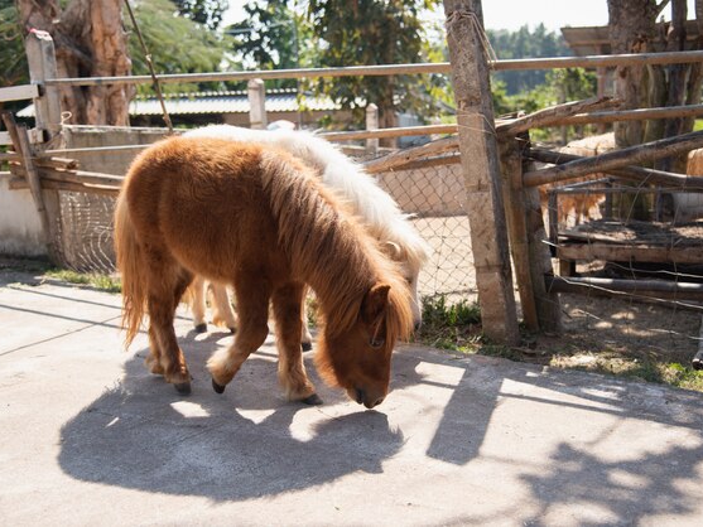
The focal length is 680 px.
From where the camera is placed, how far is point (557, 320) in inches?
195

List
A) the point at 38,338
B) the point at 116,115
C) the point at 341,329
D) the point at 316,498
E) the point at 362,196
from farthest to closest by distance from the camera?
the point at 116,115, the point at 38,338, the point at 362,196, the point at 341,329, the point at 316,498

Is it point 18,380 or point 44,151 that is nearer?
point 18,380

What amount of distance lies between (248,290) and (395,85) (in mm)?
15166

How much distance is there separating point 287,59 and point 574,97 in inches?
646

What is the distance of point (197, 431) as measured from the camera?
3.46 meters

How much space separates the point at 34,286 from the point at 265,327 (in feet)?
13.6

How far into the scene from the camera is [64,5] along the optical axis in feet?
56.9

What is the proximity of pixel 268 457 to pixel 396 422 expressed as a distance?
2.39 ft

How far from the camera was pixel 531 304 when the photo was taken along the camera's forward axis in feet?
16.2

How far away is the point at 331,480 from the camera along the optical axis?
9.49ft

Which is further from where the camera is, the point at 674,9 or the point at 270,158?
the point at 674,9

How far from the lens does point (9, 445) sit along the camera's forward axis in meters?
3.34

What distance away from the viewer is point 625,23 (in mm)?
7724

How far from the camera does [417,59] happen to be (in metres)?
17.9

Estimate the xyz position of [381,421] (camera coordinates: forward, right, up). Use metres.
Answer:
(3.55, 0.16, -0.83)

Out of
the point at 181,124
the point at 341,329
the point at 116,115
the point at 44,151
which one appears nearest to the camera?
the point at 341,329

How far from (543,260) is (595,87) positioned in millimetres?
25376

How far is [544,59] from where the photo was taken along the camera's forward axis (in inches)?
183

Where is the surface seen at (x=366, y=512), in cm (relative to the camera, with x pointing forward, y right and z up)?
(261, 6, -96)

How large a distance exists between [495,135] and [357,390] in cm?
217

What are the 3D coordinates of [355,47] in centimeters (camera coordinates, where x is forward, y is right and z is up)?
(1725, 10, 551)

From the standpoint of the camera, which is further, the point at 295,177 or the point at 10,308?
the point at 10,308
